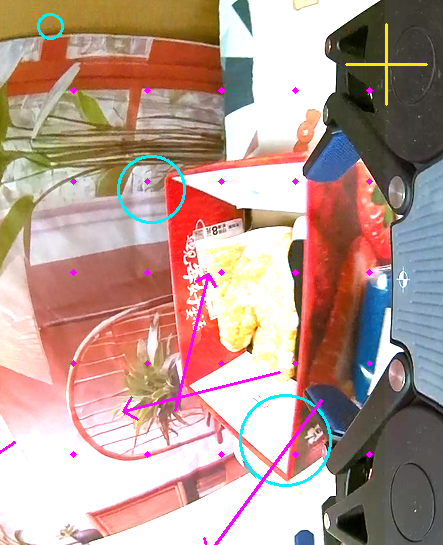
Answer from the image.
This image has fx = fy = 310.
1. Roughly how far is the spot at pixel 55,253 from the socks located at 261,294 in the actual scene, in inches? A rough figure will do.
roughly 14 inches
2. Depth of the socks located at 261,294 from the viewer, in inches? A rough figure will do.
roughly 17 inches
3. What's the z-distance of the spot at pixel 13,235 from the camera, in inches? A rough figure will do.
roughly 17 inches
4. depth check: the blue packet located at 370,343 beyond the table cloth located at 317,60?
no
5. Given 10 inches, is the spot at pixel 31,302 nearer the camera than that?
no
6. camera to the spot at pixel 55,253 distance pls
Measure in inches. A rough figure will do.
roughly 19 inches
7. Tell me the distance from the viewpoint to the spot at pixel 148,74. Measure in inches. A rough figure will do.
roughly 19 inches
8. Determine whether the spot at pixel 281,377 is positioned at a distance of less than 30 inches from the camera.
yes
